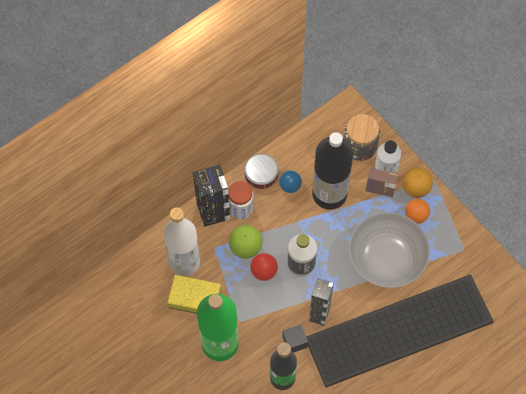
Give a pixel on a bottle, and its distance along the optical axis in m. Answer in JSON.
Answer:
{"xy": [302, 255], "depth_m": 3.005}

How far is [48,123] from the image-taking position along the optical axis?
2874mm

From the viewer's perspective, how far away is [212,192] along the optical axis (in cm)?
299.8

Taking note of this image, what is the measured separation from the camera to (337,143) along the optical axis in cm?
291.2

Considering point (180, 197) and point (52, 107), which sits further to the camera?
point (52, 107)

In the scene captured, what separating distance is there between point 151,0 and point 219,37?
47.55 inches

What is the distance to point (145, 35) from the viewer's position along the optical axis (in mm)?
4191

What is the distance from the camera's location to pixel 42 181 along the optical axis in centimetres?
306.2

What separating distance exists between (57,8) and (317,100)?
92.2 centimetres

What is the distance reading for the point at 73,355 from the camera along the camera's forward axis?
3.034 m

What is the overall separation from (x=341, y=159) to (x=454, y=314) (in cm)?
46.9

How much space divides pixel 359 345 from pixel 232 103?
79.9 centimetres

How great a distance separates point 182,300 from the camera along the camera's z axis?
10.001 ft

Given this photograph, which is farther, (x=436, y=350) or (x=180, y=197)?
(x=180, y=197)

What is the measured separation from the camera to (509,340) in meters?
3.047

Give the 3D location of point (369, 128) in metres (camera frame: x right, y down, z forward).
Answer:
(0.263, -0.169, 3.159)

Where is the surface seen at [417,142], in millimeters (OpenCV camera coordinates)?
(488, -172, 4032)
